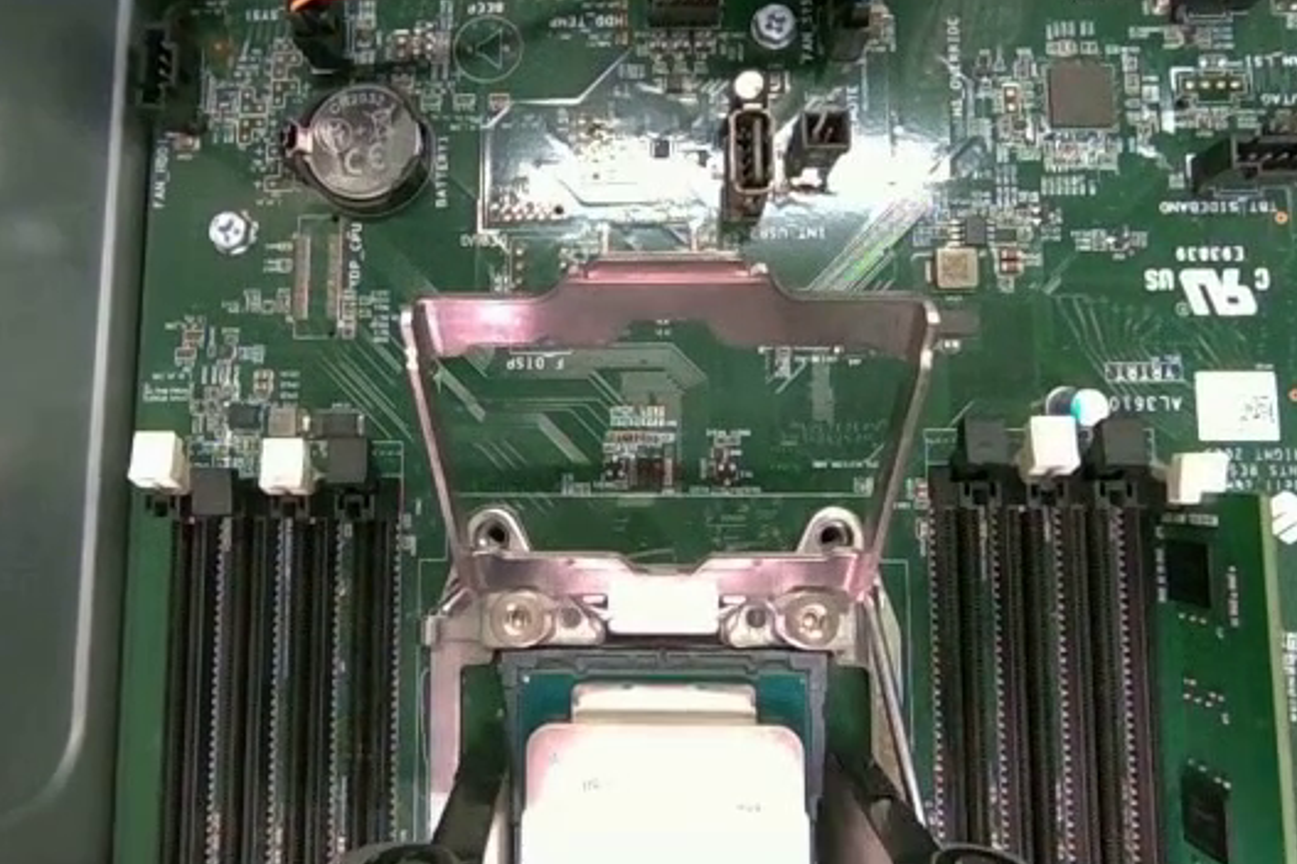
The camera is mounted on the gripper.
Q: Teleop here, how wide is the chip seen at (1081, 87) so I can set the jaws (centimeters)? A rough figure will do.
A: 1 centimeter
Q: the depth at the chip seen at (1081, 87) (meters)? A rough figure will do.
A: 0.17 meters
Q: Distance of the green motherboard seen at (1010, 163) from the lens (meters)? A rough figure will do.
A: 0.17 meters
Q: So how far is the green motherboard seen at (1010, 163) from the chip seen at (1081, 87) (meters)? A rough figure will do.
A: 0.02 meters
